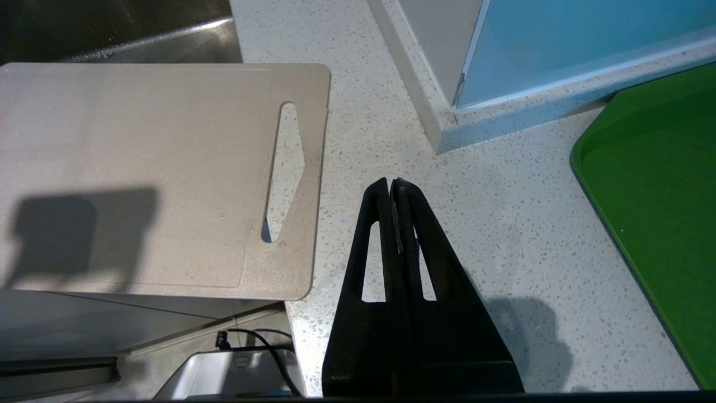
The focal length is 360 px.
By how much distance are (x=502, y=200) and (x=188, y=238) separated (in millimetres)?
312

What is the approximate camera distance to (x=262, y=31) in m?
0.449

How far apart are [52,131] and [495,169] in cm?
48.9

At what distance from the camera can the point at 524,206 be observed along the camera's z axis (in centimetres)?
35.3

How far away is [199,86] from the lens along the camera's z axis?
418 millimetres

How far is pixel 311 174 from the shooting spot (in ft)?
1.225

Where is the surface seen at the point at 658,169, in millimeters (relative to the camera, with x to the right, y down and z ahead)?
(307, -35, 366)

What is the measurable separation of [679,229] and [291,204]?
1.234ft

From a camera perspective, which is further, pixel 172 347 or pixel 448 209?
pixel 172 347

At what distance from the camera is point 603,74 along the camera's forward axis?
1.151ft

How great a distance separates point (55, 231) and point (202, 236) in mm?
153

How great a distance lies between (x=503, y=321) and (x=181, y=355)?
1.072m

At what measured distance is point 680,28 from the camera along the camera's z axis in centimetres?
32.9

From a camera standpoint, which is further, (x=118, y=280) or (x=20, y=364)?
(x=20, y=364)

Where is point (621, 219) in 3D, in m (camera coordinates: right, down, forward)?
(0.254, 0.016, 0.347)

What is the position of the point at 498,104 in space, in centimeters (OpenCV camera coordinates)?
(13.2, -9.4, 34.1)

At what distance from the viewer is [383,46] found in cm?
42.8

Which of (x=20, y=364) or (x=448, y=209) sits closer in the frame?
(x=448, y=209)

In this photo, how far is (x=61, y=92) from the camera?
421 millimetres

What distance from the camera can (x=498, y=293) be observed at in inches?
12.71

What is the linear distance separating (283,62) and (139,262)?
270mm
